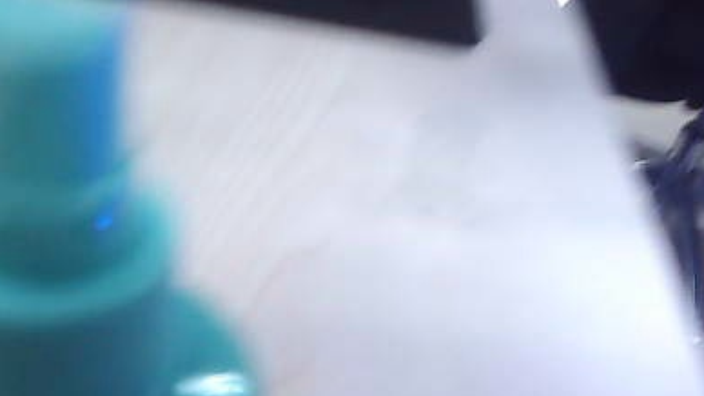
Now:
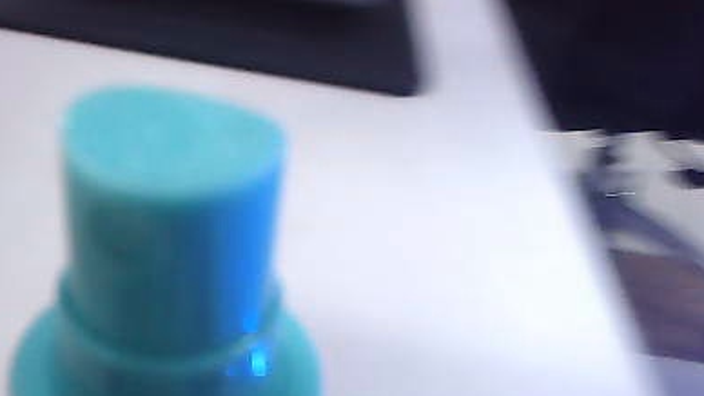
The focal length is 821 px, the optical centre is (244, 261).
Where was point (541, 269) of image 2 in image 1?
[582, 218]
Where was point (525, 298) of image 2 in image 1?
[562, 245]
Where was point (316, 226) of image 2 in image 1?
[353, 171]
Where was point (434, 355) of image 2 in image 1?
[461, 294]
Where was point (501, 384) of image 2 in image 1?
[528, 324]
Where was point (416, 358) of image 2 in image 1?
[442, 297]
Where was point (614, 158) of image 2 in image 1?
out of view
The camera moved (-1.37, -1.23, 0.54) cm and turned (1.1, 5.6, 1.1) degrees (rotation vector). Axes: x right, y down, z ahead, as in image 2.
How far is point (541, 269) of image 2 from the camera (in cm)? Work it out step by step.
Same point in image 1: (582, 218)
Lens distortion: small
Without the rotation = (582, 218) rotated by (-1.1, -5.6, -1.1) degrees = (491, 230)
Shift in x = 491 - 541 = -50 px
Pixels from centre = 491 - 244 = 247 px
Depth = (focal length · move right - pixels from centre · move ahead) / shift = (821 · (-1.37) - 247 · 0.54) / (-50) = (-1124.77 - 133.38) / (-50) = -1258.15 / (-50) = 25.2 cm
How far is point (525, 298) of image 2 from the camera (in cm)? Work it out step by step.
Same point in image 1: (562, 245)
Lens distortion: small
Without the rotation = (562, 245) rotated by (-1.1, -5.6, -1.1) degrees = (473, 256)
Shift in x = 473 - 525 = -52 px
Pixels from centre = 473 - 244 = 229 px
Depth = (focal length · move right - pixels from centre · move ahead) / shift = (821 · (-1.37) - 229 · 0.54) / (-52) = (-1124.77 - 123.66) / (-52) = -1248.43 / (-52) = 24.0 cm
